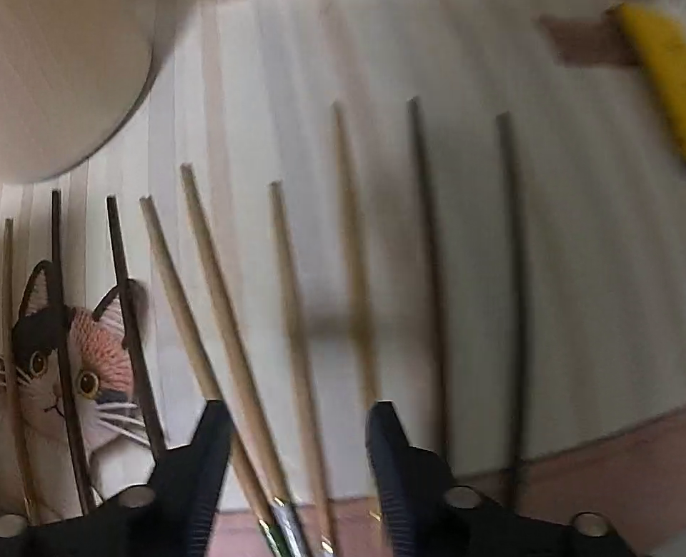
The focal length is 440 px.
Operator: Can you measure the striped cream placemat at column 624, row 316 to the spot at column 91, row 205?
A) 641 millimetres B) 333 millimetres
Robot: B) 333 millimetres
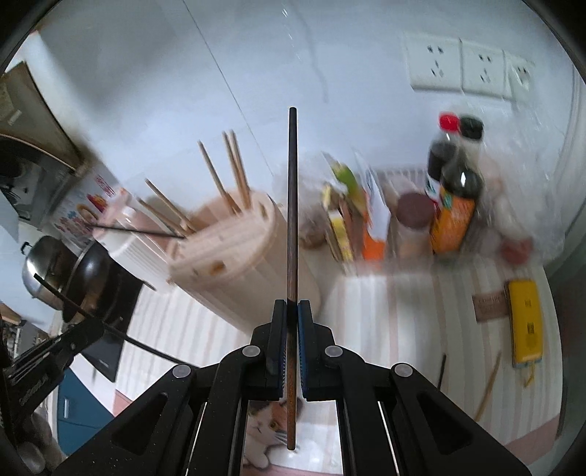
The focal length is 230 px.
Operator: Can you measure the holder at column 238, row 271 to the spot at column 184, row 304?
A) 353 millimetres B) 750 millimetres
Robot: A) 353 millimetres
